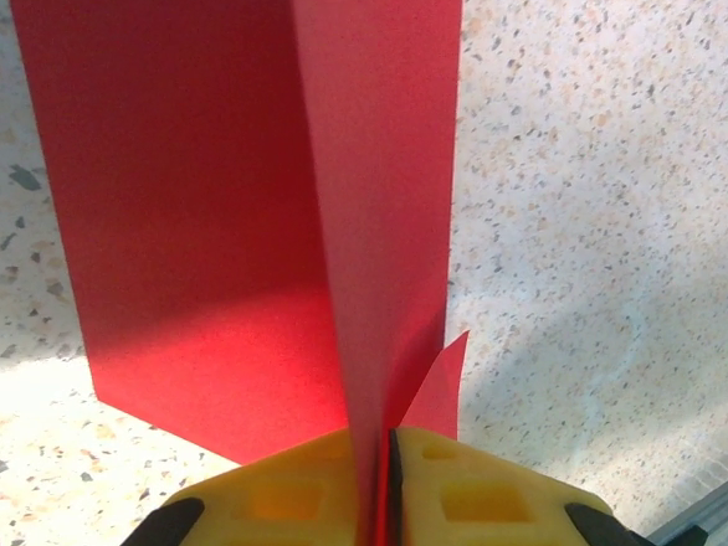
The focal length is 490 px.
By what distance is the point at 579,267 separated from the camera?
184mm

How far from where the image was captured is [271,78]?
9.2 cm

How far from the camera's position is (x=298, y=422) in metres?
0.12

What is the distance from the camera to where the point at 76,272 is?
9.6 centimetres

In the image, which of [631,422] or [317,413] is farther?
[631,422]

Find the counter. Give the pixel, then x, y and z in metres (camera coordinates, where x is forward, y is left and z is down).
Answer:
[614,199], at (0.180, -0.095, -0.028)

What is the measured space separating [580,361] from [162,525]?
0.634 feet

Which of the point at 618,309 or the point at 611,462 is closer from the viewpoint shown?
the point at 618,309

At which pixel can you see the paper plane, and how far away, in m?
(218, 210), 0.097 m

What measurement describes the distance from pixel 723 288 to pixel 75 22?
31.3 centimetres

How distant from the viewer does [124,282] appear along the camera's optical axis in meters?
0.10

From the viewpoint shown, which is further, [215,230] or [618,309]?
[618,309]

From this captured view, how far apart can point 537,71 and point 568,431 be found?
16.6 cm

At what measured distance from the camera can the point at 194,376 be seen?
11.4 centimetres

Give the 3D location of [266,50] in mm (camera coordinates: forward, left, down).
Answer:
(90, 18, -41)

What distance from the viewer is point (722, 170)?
217 mm

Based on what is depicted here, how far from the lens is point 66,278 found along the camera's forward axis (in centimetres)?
9.7

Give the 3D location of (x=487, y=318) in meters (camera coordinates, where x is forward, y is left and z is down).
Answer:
(0.166, -0.043, 0.016)

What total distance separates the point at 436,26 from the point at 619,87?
8.2 centimetres
